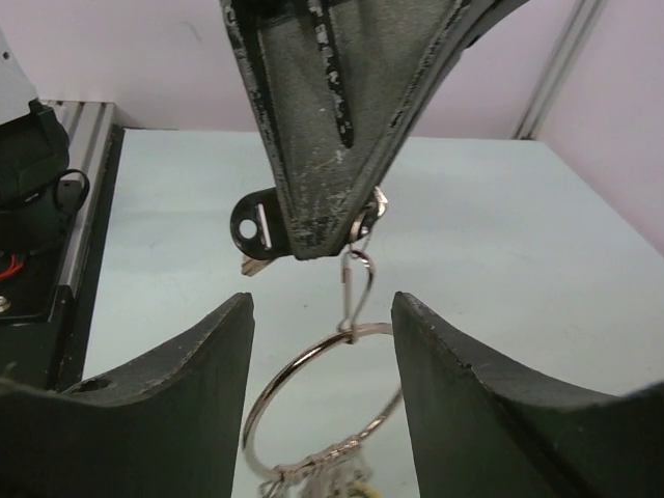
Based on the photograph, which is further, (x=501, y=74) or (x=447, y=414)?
(x=501, y=74)

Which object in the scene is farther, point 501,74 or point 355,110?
point 501,74

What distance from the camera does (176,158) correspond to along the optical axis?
59.2 cm

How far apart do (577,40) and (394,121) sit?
0.790 m

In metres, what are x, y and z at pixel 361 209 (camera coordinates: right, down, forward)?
(0.009, -0.012, 0.130)

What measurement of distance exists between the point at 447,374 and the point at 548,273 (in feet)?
1.695

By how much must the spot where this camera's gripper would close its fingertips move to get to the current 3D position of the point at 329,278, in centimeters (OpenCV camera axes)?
(0.0, 1.4, 32.6)

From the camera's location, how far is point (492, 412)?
0.062 meters

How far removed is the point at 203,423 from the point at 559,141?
33.64 inches

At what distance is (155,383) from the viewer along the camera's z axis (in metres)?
0.073

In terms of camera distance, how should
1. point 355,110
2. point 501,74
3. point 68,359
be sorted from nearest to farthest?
point 355,110 → point 68,359 → point 501,74

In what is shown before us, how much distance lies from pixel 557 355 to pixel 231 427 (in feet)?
1.405

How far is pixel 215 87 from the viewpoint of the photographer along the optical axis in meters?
0.684

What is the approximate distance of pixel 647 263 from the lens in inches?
23.36

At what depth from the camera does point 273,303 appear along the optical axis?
0.439 meters

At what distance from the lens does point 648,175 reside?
0.637m

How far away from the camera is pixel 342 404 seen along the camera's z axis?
0.372 meters

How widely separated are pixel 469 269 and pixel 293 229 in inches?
16.91

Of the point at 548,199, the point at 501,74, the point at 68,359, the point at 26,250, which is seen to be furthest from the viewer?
the point at 501,74

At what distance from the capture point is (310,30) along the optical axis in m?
0.117

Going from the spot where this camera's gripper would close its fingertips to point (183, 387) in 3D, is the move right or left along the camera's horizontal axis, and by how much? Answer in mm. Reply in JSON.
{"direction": "left", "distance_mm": 22}

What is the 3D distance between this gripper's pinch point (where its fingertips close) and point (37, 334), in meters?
0.333

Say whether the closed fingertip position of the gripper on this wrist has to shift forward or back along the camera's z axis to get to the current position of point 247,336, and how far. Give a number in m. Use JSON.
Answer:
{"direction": "back", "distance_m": 0.018}

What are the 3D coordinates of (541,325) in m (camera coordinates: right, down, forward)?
(0.223, 0.081, 0.477)

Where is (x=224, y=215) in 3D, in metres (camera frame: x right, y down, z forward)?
(-0.126, -0.040, 0.523)

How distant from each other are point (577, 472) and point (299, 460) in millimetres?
319
